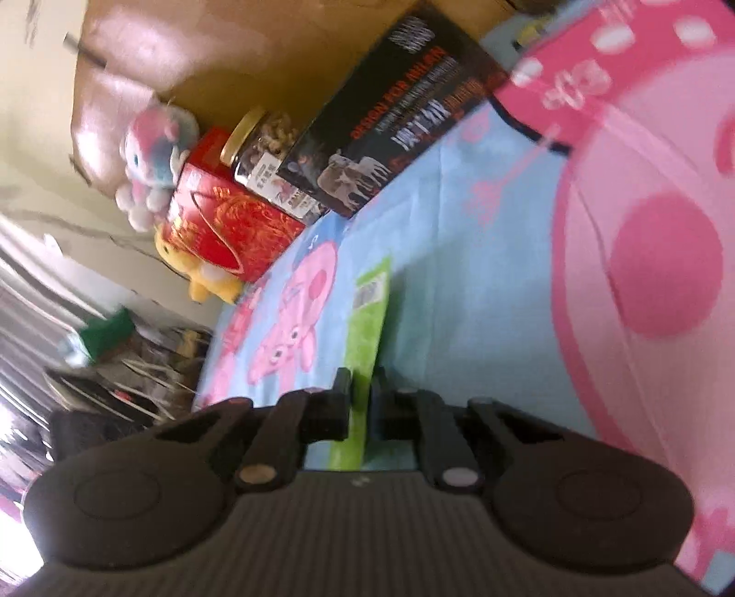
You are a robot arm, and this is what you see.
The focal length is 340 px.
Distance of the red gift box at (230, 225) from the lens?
Around 482 millimetres.

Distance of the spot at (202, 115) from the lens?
Around 463 millimetres.

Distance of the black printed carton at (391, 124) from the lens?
Around 234 millimetres.

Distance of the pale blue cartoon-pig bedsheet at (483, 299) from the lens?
Around 133 millimetres.

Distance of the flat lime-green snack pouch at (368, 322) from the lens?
Around 172 millimetres.

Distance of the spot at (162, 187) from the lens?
Around 464 millimetres.

